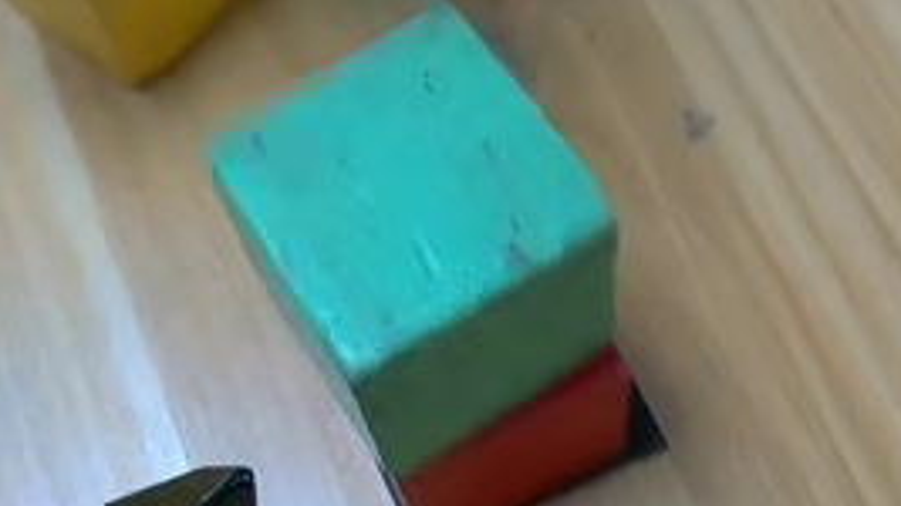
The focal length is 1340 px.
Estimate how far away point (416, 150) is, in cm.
18.3
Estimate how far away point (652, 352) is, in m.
0.26
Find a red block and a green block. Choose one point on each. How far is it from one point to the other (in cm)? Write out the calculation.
Red block: pixel (561, 436), depth: about 22.3 cm
Green block: pixel (426, 234), depth: about 17.8 cm
Difference in the image plane: about 3.3 cm
Depth difference = 22.3 - 17.8 = 4.5 cm
Total distance = sqrt(difference in the image plane^2 + depth difference^2) = sqrt(3.3^2 + 4.5^2) = 5.6 cm
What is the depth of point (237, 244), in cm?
26.8
